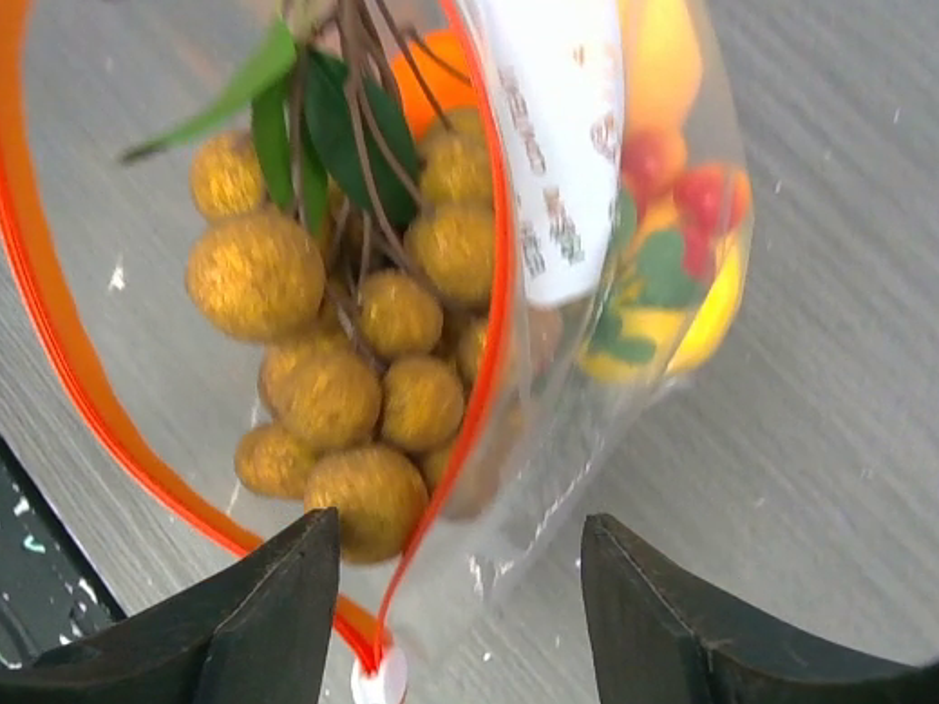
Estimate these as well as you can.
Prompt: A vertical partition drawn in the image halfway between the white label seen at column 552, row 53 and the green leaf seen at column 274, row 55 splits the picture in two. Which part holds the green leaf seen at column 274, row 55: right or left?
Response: Left.

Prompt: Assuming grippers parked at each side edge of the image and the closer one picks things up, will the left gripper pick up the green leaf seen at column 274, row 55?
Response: Yes.

